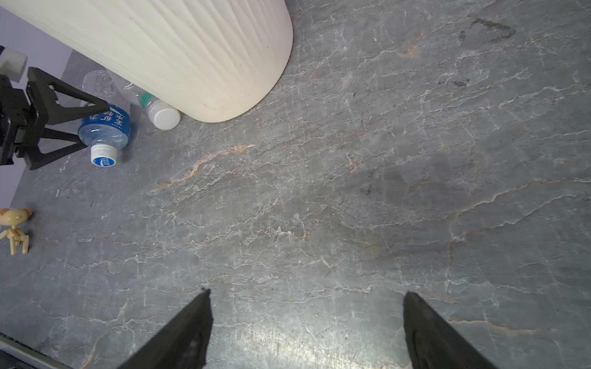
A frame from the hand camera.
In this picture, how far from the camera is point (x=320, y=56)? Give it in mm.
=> Estimated at 296 millimeters.
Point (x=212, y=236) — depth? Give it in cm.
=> 29.4 centimeters or so.
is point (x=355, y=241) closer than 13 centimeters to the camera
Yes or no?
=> no
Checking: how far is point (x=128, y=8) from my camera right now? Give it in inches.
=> 6.9 inches.
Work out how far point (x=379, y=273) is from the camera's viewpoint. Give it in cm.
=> 21.1 centimeters, roughly.
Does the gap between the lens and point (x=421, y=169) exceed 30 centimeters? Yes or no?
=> no
